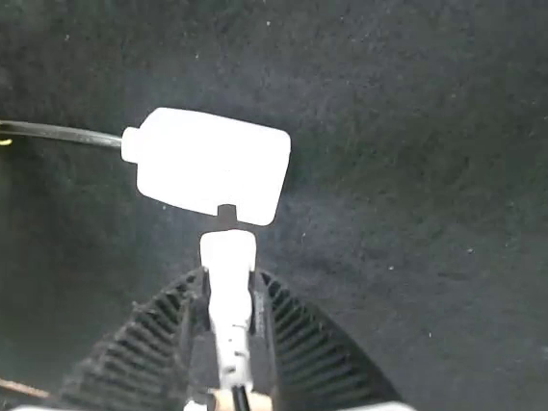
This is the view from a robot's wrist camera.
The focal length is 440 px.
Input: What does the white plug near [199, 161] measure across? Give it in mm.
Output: 34
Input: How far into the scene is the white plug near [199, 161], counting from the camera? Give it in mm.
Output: 142
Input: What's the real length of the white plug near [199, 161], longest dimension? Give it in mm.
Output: 57
